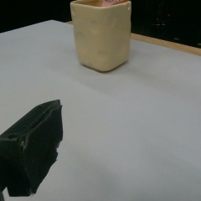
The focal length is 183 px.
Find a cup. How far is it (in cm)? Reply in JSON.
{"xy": [102, 35], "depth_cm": 28.8}
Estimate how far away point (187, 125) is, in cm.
22.7
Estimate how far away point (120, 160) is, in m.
0.188
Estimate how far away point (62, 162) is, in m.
0.187
